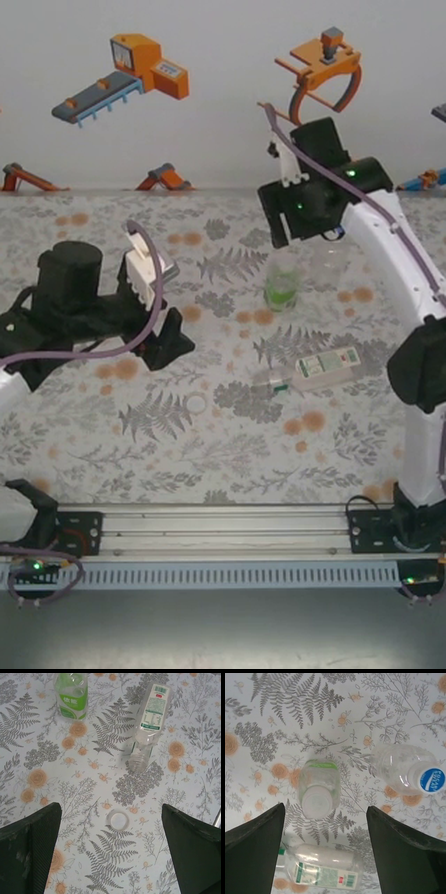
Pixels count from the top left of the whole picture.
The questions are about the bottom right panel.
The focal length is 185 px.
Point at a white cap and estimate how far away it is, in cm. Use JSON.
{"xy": [316, 802], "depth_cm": 19.7}
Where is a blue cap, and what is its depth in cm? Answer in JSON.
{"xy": [432, 780], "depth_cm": 18.1}
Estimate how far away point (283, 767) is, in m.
0.342
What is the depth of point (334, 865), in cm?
32.7
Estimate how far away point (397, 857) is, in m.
0.084
